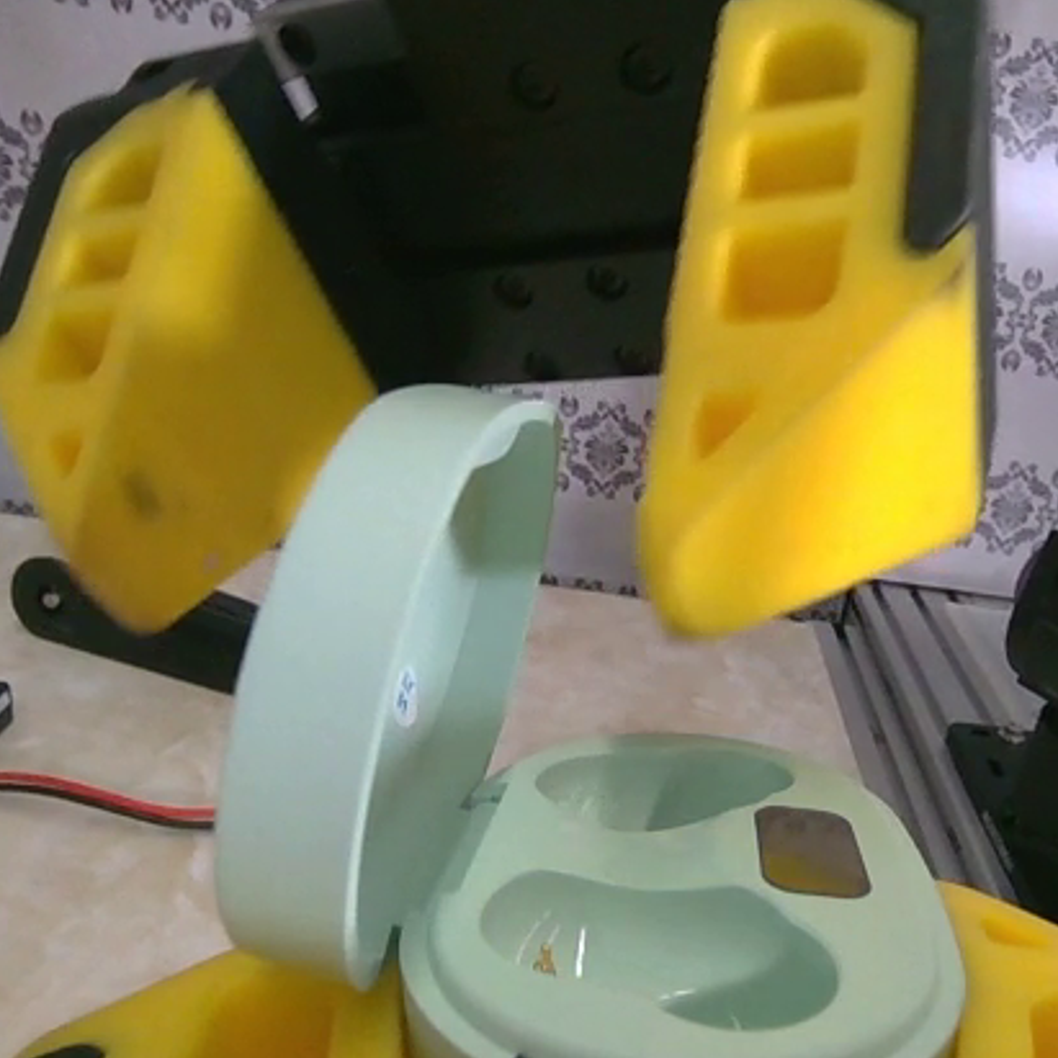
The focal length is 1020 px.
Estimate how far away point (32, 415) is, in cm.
11.2
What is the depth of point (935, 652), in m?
0.65
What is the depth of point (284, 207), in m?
0.14
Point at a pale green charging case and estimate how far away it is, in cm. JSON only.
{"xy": [683, 969], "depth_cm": 7.9}
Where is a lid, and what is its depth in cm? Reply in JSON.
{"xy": [392, 619], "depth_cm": 6.7}
